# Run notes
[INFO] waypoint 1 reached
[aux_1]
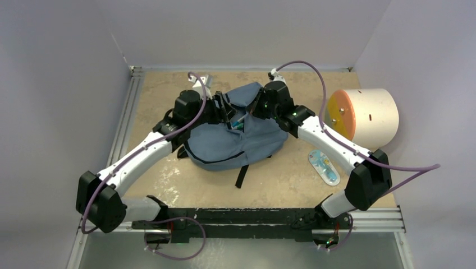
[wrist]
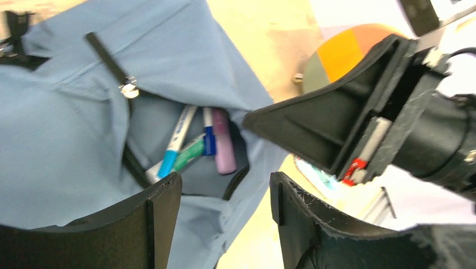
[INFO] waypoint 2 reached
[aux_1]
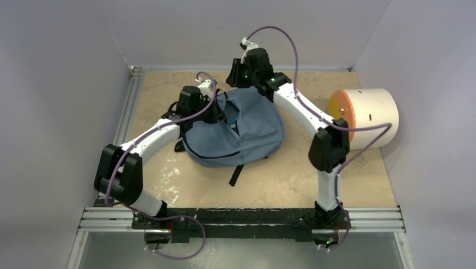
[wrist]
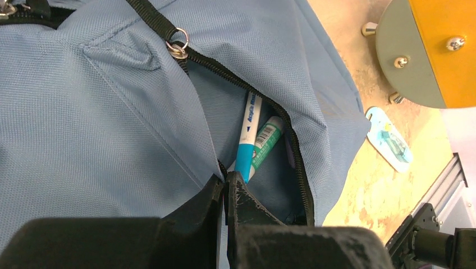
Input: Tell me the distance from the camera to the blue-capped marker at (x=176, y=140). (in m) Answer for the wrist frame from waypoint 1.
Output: 0.261 m
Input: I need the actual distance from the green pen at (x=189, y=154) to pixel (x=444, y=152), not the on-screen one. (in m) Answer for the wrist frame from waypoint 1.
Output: 0.227 m
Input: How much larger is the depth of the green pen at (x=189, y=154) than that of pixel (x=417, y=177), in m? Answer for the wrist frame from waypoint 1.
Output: 0.106 m
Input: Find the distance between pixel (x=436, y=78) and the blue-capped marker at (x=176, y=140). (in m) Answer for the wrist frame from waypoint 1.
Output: 0.224 m
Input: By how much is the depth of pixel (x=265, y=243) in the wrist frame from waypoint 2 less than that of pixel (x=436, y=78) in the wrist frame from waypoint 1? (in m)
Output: 0.108 m
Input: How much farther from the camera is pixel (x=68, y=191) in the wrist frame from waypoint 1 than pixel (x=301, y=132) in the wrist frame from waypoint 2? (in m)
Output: 0.067 m
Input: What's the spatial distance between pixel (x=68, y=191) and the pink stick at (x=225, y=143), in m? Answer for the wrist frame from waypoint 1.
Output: 0.164 m
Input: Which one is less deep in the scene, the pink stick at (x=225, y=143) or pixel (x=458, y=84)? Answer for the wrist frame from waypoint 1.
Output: The pink stick at (x=225, y=143)
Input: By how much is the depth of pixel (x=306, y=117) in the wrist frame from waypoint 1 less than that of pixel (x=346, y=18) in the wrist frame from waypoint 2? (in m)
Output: 0.273 m
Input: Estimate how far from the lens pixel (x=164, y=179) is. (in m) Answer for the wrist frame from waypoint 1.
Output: 0.123 m
